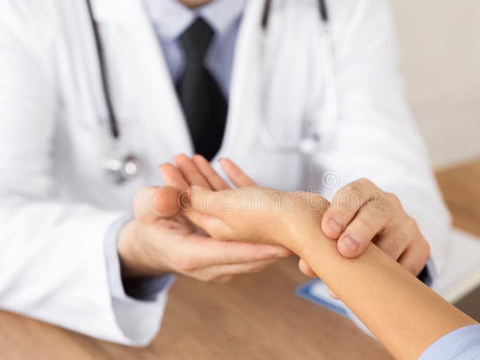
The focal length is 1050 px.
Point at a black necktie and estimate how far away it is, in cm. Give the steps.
Pixel: (201, 93)
Edge pixels: (196, 18), (209, 160)
Size in the image = sqrt((209 - 196)^2 + (160 - 18)^2) = 143 px
Actual size ≈ 21.0 cm
Depth = focal length * actual size / size in the image = 1050 * 21.0 / 143 = 154.2 cm
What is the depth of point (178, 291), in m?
1.34
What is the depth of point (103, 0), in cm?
145.5
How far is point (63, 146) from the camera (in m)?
1.55
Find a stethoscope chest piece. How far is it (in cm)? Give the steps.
Pixel: (121, 167)
Edge pixels: (104, 168), (140, 166)
Size in the image = sqrt((140 - 104)^2 + (168 - 166)^2) = 36 px
Actual size ≈ 5.0 cm
Depth = focal length * actual size / size in the image = 1050 * 5.0 / 36 = 145.8 cm
